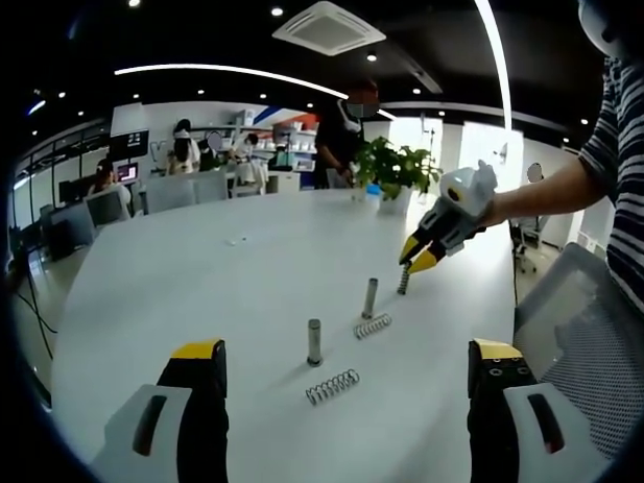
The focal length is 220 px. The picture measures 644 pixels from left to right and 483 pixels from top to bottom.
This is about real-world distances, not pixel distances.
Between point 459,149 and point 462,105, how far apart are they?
808 mm

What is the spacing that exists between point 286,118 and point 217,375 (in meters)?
5.389

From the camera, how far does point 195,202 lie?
102.5 cm

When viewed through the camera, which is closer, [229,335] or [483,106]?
[229,335]

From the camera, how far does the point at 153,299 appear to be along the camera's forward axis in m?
0.269

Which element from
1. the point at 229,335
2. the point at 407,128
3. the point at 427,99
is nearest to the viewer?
the point at 229,335

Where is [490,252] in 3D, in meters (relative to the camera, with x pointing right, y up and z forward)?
(0.523, -0.033, 0.546)

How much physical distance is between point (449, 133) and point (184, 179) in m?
3.982

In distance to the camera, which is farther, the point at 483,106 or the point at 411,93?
the point at 411,93

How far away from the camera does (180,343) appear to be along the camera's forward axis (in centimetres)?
20.3

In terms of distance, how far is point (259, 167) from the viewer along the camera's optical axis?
2.717 meters

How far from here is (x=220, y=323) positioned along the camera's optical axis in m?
0.250

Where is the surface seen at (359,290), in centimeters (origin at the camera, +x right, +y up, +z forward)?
(6.0, -7.9, 34.7)

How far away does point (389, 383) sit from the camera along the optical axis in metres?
0.180

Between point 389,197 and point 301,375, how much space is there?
2.509 feet

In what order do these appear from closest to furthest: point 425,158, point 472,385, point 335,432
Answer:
point 472,385 < point 335,432 < point 425,158

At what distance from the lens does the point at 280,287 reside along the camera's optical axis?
1.138ft

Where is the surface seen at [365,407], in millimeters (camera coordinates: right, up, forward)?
(37, -149, 155)

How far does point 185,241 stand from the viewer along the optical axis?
0.507m

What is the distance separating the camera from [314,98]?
4362 mm

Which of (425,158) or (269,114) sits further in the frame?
(269,114)

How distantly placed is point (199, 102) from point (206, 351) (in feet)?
16.325

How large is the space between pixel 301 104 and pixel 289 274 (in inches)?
200.98
